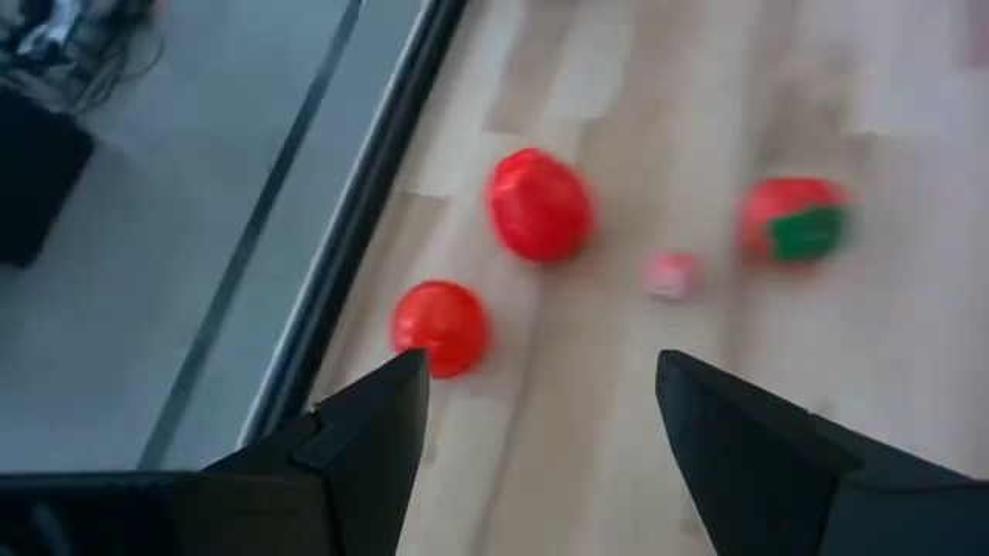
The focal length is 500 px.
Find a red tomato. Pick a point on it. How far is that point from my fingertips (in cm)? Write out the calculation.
Where the fingertips would meet: at (544, 370), depth ≈ 11.0 cm
Red tomato: at (541, 213), depth ≈ 26.1 cm
Ahead = object depth − fingertip depth = 26.1 − 11.0 = 15.1 cm
Right of the fingertips ≈ 1.2 cm
Down from the fingertips ≈ -5.5 cm
Total distance = √(ahead² + right² + down²) = √(15.1² + 1.2² + (-5.5)²) = 16.1 cm
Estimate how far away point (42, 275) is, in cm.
189.9
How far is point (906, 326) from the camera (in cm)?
23.0
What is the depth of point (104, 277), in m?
1.79
